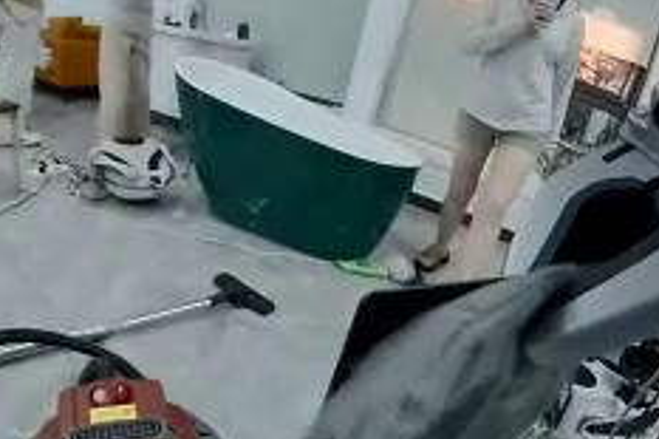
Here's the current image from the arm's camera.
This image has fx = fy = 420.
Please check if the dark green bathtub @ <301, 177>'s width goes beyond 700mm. yes
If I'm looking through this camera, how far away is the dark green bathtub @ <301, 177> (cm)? 175.1cm
